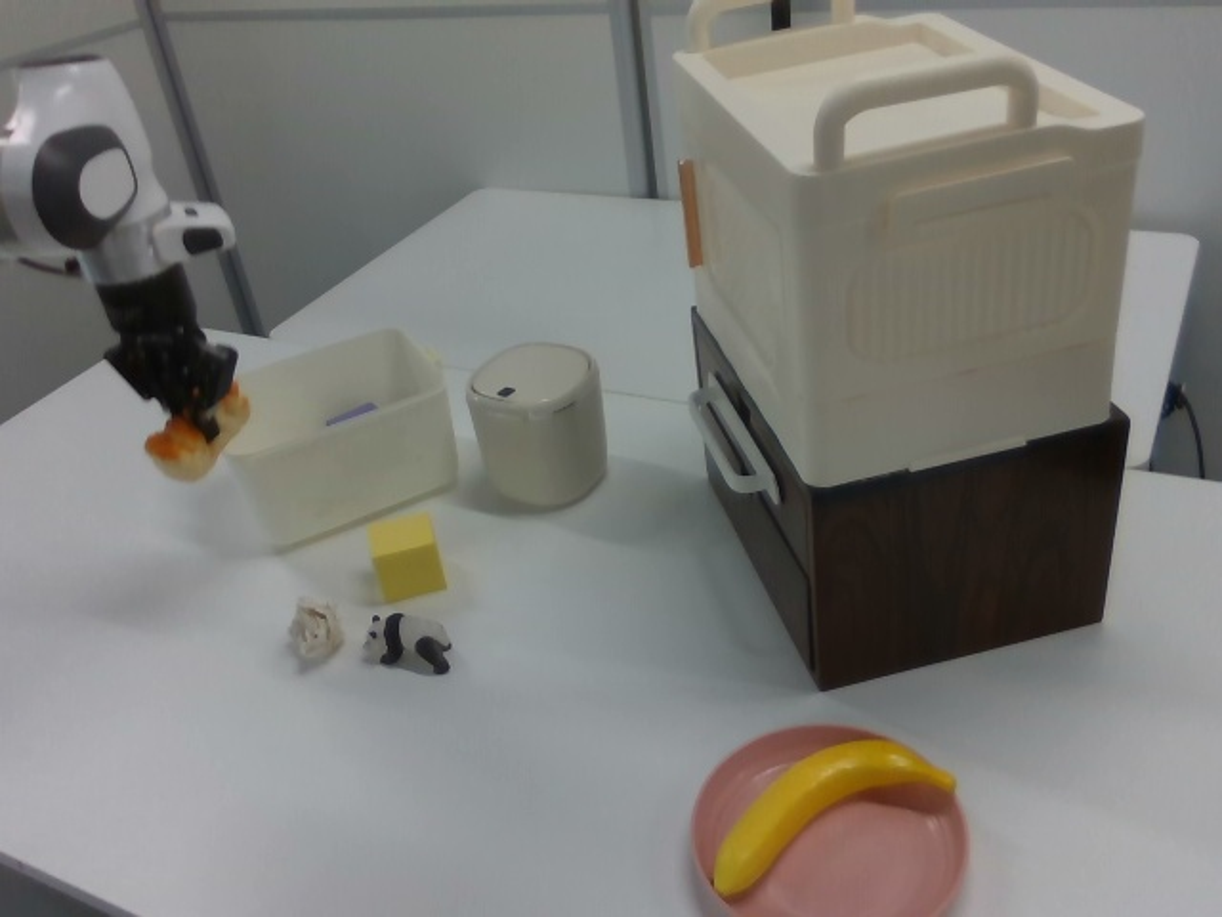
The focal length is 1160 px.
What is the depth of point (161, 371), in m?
1.065
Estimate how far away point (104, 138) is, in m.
0.891
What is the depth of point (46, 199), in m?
0.843
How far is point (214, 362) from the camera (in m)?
1.033
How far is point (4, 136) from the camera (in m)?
0.853
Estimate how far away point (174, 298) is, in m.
1.013
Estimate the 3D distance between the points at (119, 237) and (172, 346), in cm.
11.8
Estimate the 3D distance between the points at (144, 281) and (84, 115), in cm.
16.3
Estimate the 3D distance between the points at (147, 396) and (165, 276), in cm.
13.6
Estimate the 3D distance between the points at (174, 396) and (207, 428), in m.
0.043
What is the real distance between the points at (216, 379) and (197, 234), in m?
0.131
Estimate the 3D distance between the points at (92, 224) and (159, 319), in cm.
14.5
